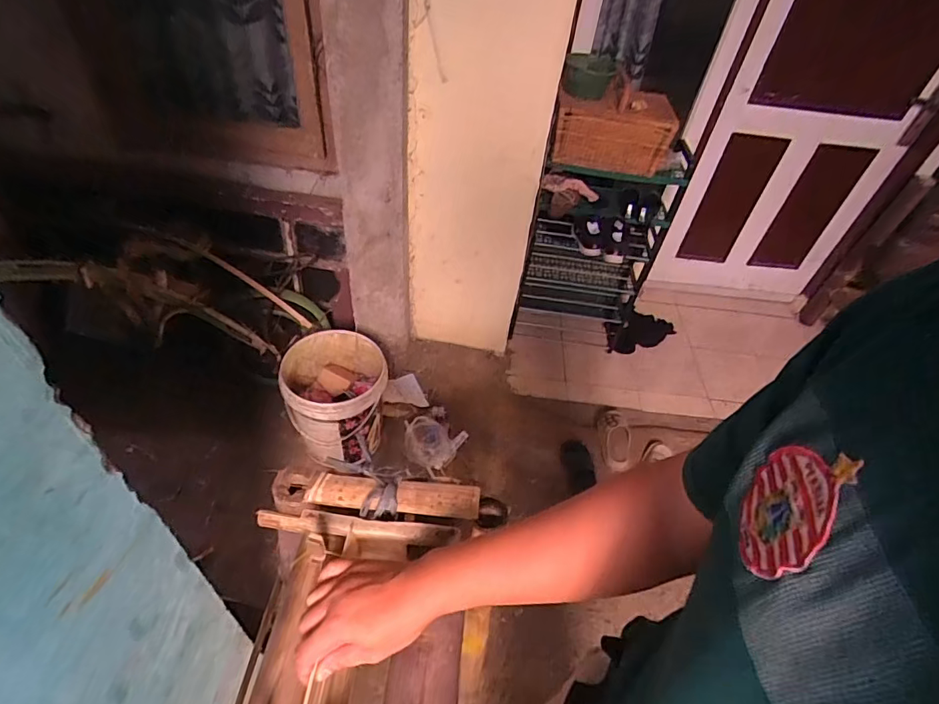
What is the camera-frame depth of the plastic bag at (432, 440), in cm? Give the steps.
Opposite edges: (405, 425), (460, 447)
True span across the view ≈ 21.2 cm
Span in pixels = √((460 − 405)² + (447 − 425)²) = 59 px
Focal length ≈ 490 px
Distance from the camera = focal length × true span / span in pixels = 490 × 21.2 / 59 = 176.1 cm
